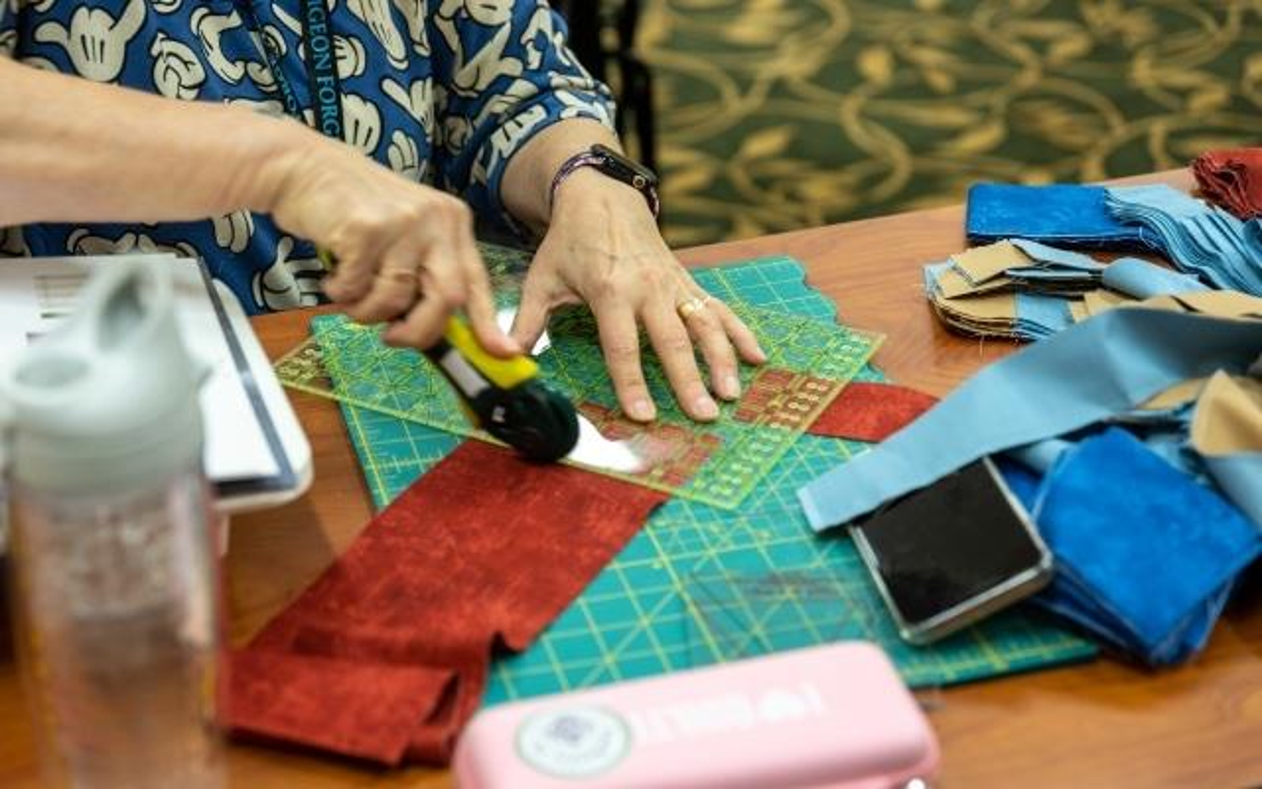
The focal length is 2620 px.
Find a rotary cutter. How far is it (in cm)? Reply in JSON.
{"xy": [501, 393], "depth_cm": 146.9}
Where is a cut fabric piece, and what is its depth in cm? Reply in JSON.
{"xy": [430, 604], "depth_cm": 136.3}
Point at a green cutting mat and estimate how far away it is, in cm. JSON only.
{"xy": [722, 561], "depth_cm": 140.7}
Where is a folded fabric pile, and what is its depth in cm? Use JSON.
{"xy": [1136, 547], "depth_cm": 135.5}
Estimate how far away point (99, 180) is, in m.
1.517
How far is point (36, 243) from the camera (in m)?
1.742
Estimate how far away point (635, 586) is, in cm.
138.9
